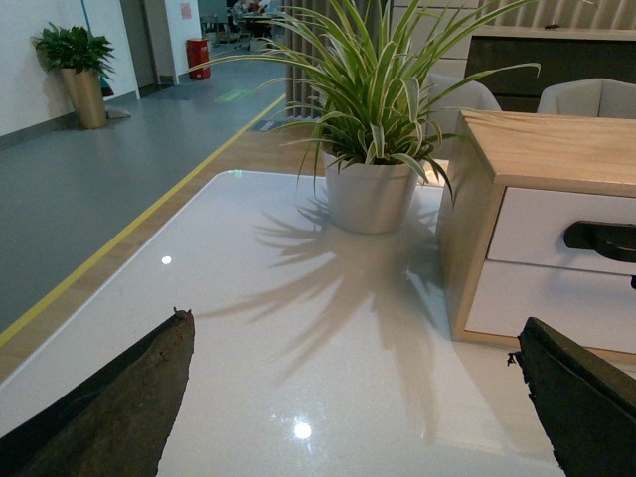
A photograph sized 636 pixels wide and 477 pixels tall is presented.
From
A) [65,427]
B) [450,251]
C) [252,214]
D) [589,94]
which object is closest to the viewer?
[65,427]

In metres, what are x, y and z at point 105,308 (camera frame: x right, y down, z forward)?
(-0.277, 0.084, 0.515)

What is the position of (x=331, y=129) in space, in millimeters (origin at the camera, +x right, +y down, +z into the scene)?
(22, -180, 624)

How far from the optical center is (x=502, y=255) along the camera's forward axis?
0.394 metres

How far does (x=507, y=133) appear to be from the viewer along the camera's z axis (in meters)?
0.473

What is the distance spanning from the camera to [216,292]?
547mm

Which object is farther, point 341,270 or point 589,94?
point 589,94

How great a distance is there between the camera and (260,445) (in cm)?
36.0

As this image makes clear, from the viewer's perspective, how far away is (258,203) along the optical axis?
0.782 meters

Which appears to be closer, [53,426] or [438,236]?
[53,426]

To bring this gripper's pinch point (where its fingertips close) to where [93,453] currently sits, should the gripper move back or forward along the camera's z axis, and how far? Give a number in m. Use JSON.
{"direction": "back", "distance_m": 0.038}

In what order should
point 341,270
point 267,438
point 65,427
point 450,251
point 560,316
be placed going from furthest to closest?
point 341,270 > point 450,251 > point 560,316 > point 267,438 > point 65,427

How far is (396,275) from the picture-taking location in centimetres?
58.9

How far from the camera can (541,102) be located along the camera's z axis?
3.783ft

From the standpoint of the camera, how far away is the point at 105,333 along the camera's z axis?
477 mm

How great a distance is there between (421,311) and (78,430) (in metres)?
0.495

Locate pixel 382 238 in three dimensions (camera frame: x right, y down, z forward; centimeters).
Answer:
(11.1, -1.1, 68.1)

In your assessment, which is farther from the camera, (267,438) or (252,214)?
(252,214)

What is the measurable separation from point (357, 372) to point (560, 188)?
27.1 centimetres

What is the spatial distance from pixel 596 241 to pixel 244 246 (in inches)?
18.61

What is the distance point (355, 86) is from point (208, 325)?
39.5cm

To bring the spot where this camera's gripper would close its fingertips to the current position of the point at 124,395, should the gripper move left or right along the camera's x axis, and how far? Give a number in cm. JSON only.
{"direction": "left", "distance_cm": 4.3}

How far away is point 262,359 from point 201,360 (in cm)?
6.9

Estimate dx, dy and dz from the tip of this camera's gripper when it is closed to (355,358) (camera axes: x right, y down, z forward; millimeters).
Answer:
(34, 108, 349)

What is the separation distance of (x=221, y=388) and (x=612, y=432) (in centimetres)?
39.2

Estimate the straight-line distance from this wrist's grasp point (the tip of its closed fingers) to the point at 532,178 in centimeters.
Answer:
32.1

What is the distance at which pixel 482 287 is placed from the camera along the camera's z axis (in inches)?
16.50
